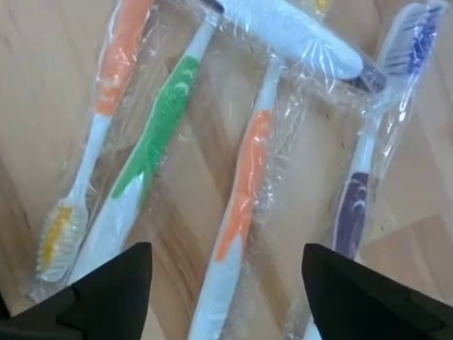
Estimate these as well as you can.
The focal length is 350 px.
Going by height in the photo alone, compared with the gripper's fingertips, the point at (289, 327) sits lower.
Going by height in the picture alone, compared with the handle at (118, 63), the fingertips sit lower.
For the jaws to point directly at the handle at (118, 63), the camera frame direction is up.
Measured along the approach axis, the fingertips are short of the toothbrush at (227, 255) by 2.7 cm.
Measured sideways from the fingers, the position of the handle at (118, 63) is 4.0 cm left.
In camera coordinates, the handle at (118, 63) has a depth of 13.6 cm.
